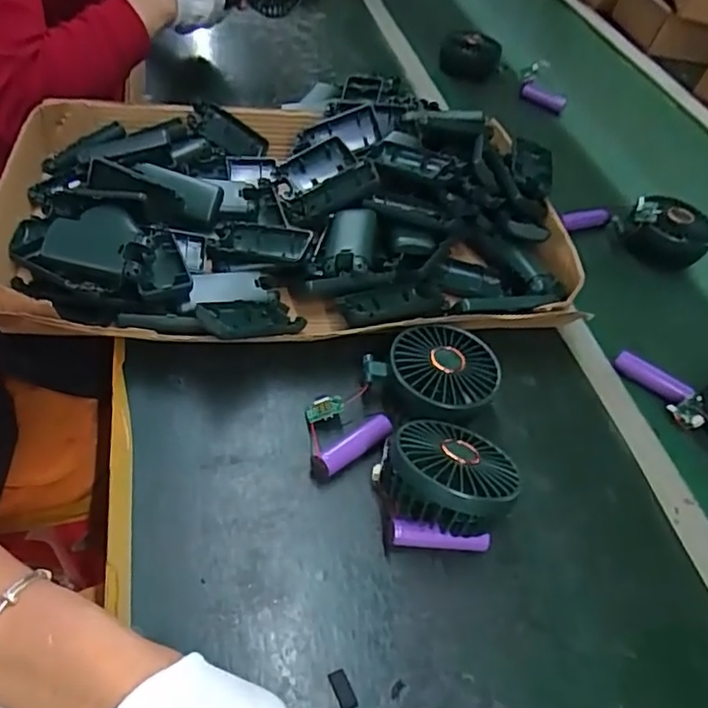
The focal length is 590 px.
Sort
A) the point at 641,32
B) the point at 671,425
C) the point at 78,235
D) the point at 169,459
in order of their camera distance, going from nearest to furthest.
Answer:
1. the point at 169,459
2. the point at 78,235
3. the point at 671,425
4. the point at 641,32

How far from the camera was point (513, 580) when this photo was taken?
0.408 m

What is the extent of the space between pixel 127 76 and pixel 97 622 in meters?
0.654

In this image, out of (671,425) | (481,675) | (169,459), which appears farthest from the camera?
(671,425)

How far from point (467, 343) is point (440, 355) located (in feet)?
0.104

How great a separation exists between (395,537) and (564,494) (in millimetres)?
144

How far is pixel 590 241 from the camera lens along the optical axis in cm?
73.5

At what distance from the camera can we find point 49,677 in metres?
0.264

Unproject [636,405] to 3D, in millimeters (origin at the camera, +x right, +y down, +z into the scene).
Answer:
(247, 49, 557)

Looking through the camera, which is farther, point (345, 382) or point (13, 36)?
point (13, 36)

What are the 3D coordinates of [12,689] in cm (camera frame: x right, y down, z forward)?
(-17.2, 17.0, 26.8)

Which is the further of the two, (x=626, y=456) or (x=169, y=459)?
(x=626, y=456)

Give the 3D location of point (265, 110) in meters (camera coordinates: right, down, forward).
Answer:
(-0.102, -0.267, 0.661)

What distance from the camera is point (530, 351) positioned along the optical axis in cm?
57.1

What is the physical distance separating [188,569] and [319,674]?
4.12 inches

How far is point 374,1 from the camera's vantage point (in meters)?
1.026

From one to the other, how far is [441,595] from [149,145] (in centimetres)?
50.0

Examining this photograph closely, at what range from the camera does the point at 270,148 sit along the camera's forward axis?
2.258 feet

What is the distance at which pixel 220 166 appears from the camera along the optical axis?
633 mm

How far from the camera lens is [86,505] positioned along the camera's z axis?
0.584 m

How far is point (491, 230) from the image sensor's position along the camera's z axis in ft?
2.001

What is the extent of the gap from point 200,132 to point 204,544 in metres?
0.460
